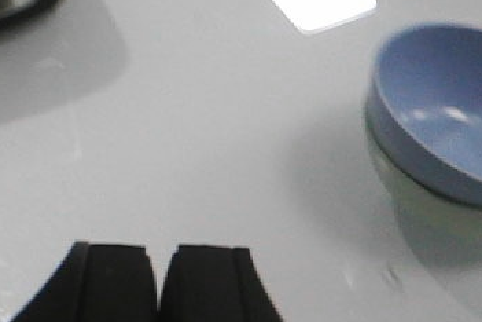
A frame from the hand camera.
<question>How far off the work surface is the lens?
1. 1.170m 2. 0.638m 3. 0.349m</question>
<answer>3</answer>
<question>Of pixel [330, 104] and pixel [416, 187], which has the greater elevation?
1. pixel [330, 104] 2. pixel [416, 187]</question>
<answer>2</answer>
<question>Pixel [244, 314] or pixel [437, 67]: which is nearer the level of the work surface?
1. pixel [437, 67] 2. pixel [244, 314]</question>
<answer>1</answer>
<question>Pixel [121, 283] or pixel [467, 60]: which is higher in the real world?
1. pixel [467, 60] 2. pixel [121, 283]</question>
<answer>2</answer>
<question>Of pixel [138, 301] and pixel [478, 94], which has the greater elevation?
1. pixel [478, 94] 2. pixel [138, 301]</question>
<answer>2</answer>
